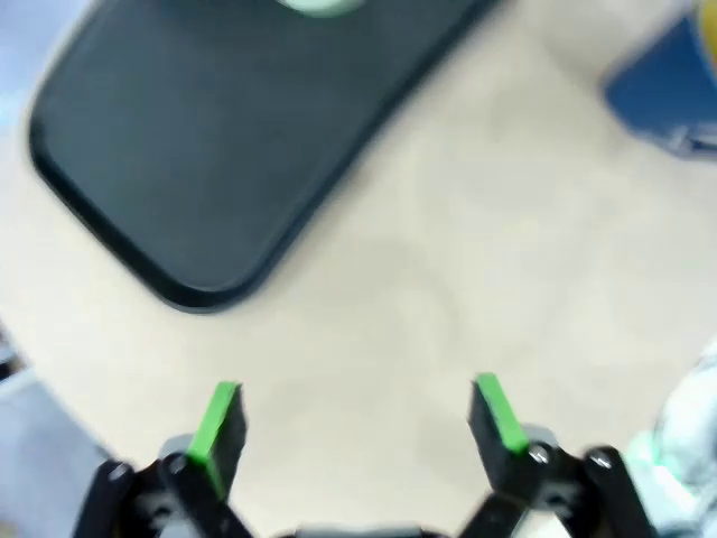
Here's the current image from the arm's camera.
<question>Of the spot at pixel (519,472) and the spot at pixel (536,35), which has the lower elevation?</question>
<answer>The spot at pixel (536,35) is lower.</answer>
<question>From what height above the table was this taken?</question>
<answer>It's 0.248 metres up.</answer>
